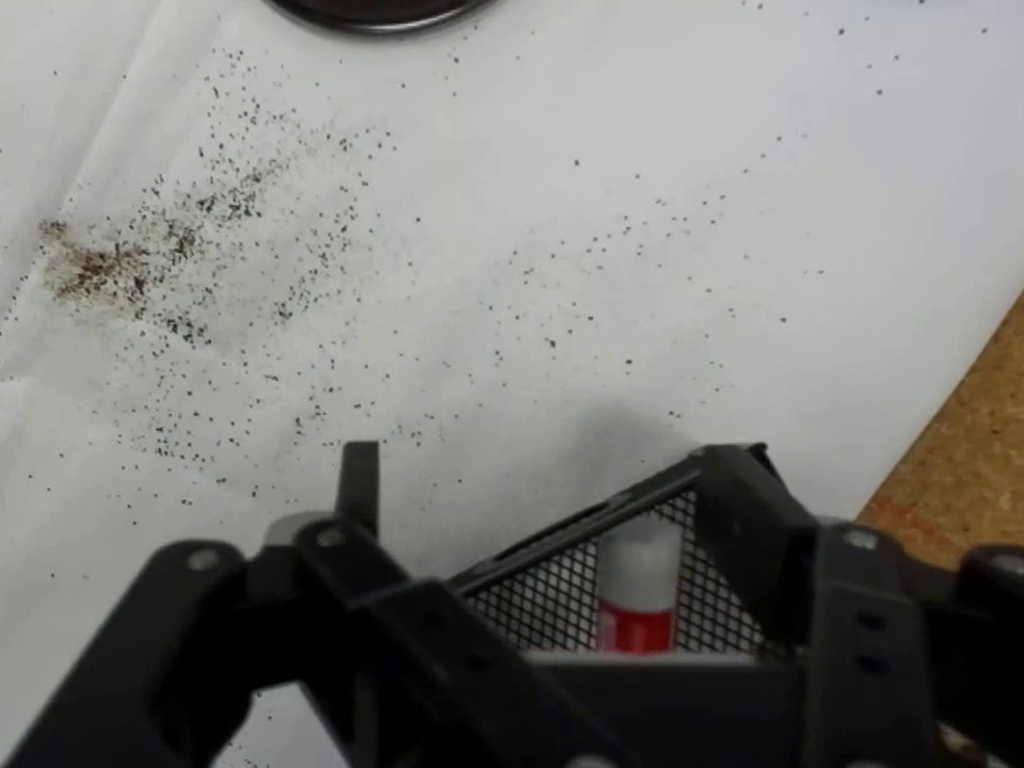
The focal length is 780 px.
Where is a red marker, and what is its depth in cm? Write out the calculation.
Pixel: (640, 597)
Opposite edges: (596, 581), (677, 585)
Span in the image = √((677 − 596)² + (585 − 581)²) = 81 px
Actual span ≈ 2.0 cm
Depth = focal length × actual span ÷ span in the image = 780 × 2.0 ÷ 81 = 19.3 cm
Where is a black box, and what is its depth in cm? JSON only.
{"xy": [545, 595], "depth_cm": 22.3}
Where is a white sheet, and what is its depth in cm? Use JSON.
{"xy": [530, 192], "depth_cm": 23.7}
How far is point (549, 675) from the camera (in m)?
0.091
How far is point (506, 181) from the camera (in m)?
0.239
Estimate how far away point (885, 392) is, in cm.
21.7
